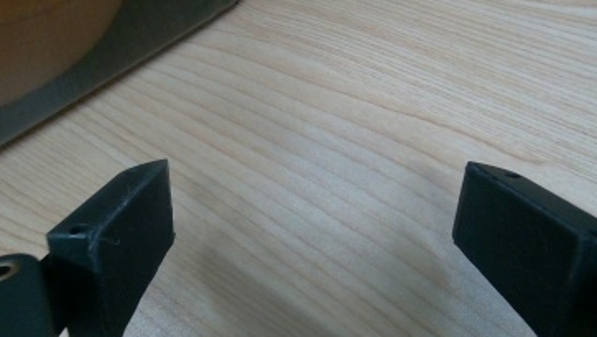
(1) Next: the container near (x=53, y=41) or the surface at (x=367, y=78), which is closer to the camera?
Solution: That's the container near (x=53, y=41).
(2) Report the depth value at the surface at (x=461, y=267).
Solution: It's about 11.0 cm away.
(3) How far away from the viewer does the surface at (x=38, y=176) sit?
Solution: Depth: 12.6 cm.
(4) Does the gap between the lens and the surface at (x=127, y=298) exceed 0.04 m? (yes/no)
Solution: Yes.
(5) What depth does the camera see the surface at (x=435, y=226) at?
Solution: That's 11.6 cm.
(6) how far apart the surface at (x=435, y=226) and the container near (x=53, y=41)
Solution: ~14.1 cm
